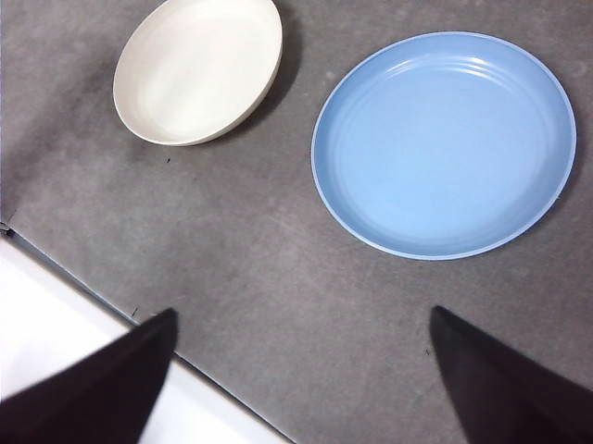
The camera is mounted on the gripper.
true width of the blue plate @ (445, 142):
20.1 cm
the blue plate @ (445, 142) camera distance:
35.3 cm
